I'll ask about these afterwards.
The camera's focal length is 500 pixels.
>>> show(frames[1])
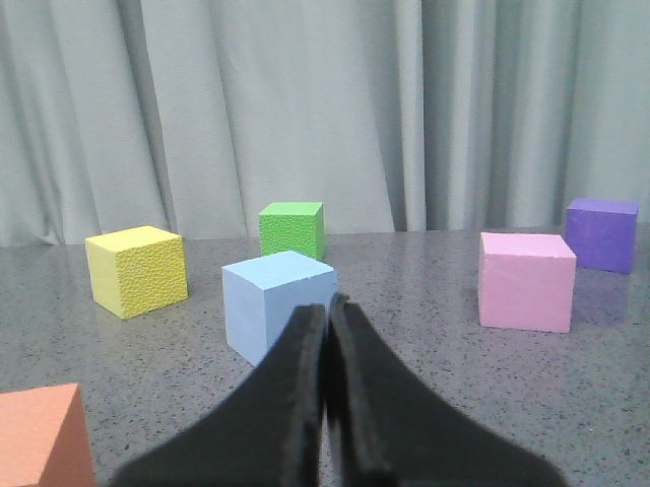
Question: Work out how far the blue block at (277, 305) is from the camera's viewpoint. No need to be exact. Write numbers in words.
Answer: Thirty-two centimetres

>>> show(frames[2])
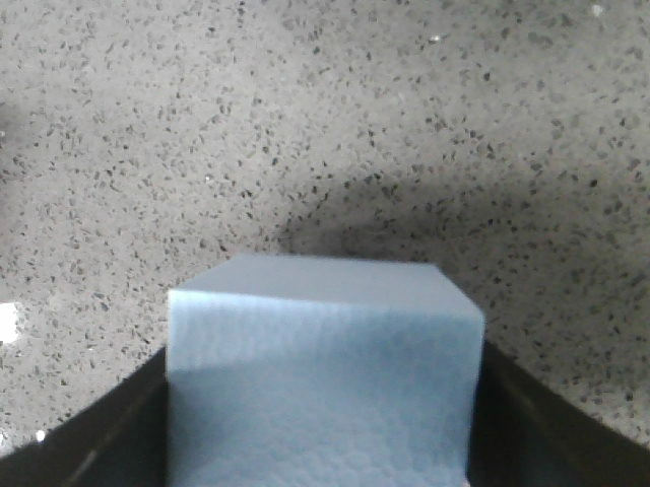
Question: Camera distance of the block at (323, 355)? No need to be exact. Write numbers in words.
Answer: Nine centimetres

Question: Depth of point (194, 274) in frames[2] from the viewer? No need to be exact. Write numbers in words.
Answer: Eighteen centimetres

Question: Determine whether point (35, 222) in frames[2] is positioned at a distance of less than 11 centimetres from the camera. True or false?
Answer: False

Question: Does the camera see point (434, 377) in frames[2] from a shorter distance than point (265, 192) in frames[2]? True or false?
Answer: True

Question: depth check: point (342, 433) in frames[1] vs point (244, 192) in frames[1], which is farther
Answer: Point (244, 192) in frames[1]

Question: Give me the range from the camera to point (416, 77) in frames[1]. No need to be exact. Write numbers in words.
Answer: Sixty-one centimetres

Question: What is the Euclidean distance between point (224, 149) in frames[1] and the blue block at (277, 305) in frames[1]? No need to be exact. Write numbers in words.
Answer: Thirty-six centimetres

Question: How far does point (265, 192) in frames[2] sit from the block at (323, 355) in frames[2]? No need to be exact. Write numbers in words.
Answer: Nine centimetres

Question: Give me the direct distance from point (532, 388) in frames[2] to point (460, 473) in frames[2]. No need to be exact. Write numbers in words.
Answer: Two centimetres

